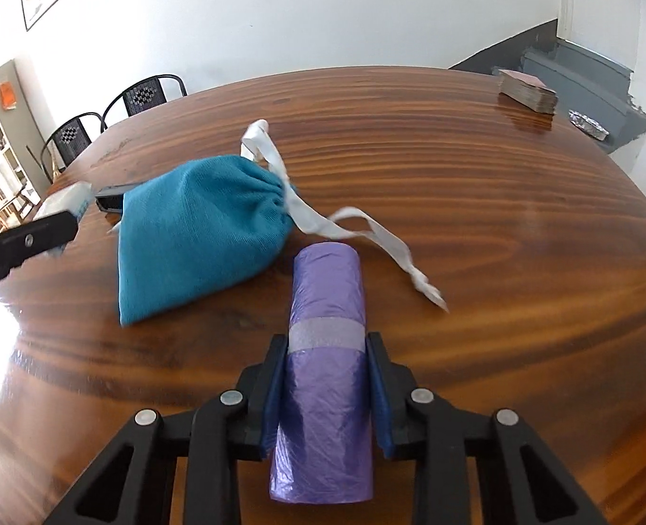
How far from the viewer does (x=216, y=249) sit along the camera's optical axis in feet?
0.451

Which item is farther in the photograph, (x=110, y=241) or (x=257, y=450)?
(x=110, y=241)

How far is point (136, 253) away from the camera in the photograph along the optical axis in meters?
0.142

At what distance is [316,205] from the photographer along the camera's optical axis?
20.3 centimetres

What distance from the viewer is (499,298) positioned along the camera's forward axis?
140mm

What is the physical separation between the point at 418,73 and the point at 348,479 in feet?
1.919

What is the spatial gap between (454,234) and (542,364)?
97mm

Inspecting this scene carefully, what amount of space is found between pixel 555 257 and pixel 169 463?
9.01 inches

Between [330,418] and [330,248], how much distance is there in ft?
0.243

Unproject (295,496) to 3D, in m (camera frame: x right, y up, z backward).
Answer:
(-0.009, -0.074, -0.071)

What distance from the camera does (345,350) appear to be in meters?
0.102

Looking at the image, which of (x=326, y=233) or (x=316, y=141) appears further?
(x=316, y=141)

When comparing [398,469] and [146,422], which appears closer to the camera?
[146,422]

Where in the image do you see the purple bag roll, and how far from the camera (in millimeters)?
(326, 361), 99 millimeters

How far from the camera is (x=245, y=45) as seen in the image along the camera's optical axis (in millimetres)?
1313

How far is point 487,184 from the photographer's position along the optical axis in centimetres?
20.5

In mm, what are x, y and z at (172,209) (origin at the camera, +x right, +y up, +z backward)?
(-78, 28, -136)

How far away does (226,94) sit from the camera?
0.450 metres
